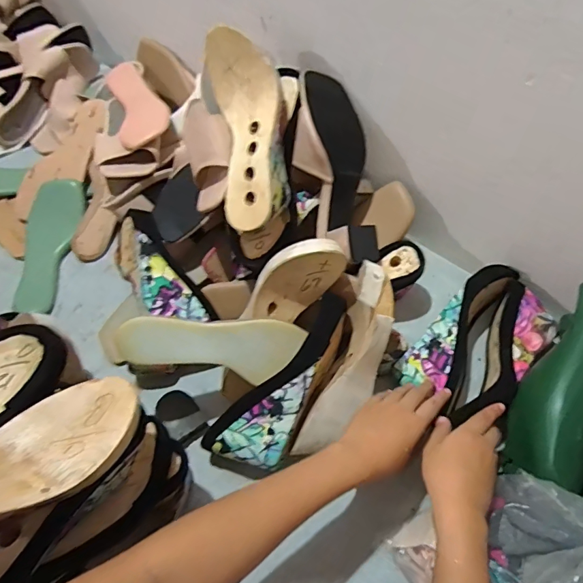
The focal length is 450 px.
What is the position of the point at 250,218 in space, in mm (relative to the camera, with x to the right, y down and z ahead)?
(-45, -82, 528)

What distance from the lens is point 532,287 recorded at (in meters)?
0.587

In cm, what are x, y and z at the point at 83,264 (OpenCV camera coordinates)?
(-31.7, -3.9, 71.9)

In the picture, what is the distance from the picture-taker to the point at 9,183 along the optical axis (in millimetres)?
809

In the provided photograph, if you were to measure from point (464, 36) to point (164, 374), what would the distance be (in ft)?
1.678

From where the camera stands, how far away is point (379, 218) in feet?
2.048

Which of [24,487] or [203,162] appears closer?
[24,487]

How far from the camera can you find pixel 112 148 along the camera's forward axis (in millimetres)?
749

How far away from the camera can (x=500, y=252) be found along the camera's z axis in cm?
57.9

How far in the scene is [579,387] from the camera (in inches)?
17.23

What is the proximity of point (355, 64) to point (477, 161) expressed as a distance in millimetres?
182

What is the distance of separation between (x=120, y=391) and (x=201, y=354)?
0.498 ft

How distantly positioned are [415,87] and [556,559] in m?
0.484

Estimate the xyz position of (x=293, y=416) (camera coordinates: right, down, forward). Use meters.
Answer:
(0.003, 0.142, 0.500)

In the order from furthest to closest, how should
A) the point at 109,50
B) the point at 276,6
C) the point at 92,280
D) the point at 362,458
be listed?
1. the point at 109,50
2. the point at 92,280
3. the point at 276,6
4. the point at 362,458

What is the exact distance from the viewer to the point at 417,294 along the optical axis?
2.075 ft

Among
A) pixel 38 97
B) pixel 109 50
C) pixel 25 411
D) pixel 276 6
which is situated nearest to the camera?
pixel 25 411

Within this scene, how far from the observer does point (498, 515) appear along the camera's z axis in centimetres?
39.1

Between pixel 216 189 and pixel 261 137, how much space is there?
0.272 feet

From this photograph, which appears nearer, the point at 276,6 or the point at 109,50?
the point at 276,6

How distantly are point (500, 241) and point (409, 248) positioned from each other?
0.115m

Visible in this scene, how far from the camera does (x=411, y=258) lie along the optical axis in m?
0.587

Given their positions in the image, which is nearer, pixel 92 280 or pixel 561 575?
pixel 561 575
